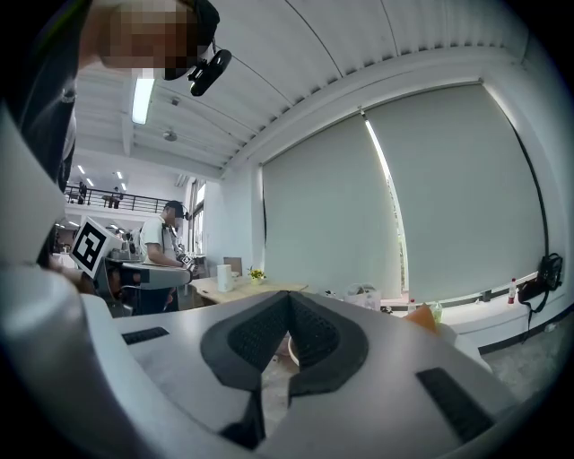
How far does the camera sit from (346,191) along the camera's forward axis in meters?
1.339

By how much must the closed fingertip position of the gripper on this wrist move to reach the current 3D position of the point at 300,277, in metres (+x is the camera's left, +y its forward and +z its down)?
(-0.148, 1.528, 0.601)

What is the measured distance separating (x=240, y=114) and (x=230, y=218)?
1748 mm

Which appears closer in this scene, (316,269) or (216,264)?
(316,269)

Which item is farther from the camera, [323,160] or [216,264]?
[216,264]

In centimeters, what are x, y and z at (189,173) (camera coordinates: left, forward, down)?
(205.2, 234.9, -107.8)

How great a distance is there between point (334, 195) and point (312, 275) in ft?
3.108

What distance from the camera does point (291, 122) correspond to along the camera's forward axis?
5.170 feet

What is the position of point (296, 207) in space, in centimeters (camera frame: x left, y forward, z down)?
(-9.9, 174.4, -23.2)

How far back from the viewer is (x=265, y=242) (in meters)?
2.077

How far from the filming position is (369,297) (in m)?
1.038

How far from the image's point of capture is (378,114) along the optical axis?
107.6 centimetres

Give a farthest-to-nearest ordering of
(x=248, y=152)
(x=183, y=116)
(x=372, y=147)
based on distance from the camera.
(x=248, y=152) > (x=183, y=116) > (x=372, y=147)

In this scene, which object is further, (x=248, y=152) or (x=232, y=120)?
(x=248, y=152)

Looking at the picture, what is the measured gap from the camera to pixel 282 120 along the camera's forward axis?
1.604 meters

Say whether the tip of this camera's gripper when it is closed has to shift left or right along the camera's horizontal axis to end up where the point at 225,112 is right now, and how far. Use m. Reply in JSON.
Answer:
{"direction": "left", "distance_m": 0.860}

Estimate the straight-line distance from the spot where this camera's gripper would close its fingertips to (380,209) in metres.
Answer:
1.346

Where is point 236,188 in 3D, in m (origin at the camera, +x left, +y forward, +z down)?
(0.981, 2.400, -0.687)

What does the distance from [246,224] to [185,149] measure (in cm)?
187.5

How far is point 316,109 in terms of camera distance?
139.4 cm

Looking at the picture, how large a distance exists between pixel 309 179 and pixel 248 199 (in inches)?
39.63

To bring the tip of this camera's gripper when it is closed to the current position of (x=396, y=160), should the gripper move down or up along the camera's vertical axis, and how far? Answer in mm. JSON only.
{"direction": "up", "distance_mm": 664}

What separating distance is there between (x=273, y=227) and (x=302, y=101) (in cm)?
179.2

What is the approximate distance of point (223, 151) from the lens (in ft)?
7.346

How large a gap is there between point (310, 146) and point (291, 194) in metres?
0.696

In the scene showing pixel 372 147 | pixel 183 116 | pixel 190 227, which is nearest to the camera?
pixel 372 147

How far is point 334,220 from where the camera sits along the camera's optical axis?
140.6cm
